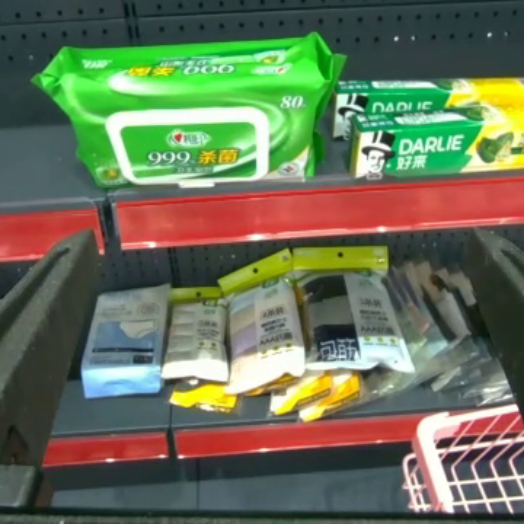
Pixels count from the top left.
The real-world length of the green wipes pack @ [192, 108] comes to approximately 18 cm.
